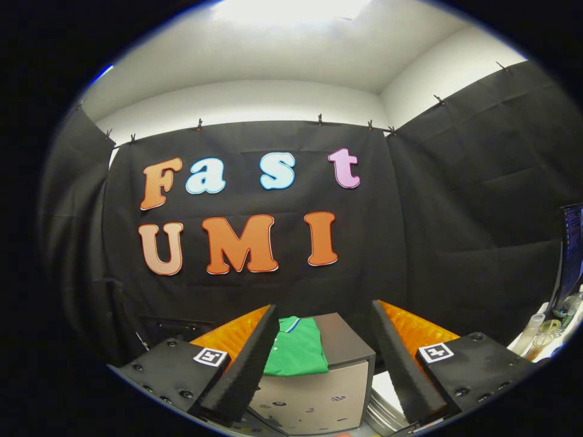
| depth at the folded green shirt located at x=295, y=351 | 14.8 inches |
| nearer item, the surface at x=253, y=187 vs the surface at x=306, y=329 | the surface at x=306, y=329 |
| distance camera to the surface at x=470, y=234 | 27.7 inches |
| nearer the camera, the surface at x=432, y=290 or the surface at x=328, y=360 | the surface at x=328, y=360 |
| the surface at x=273, y=252 camera distance | 40.3 inches |
